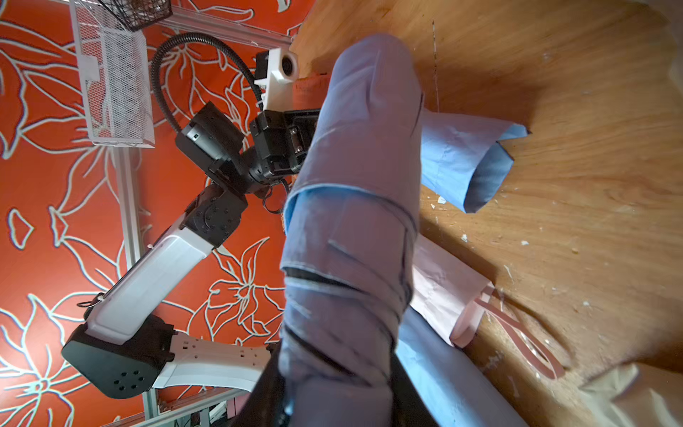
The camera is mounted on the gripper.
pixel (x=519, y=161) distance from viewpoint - 183 millimetres
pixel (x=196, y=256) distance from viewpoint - 345 millimetres
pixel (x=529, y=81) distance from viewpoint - 176 millimetres
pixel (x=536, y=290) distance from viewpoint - 179 millimetres
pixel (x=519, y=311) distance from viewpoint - 191 millimetres
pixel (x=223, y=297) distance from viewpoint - 753 millimetres
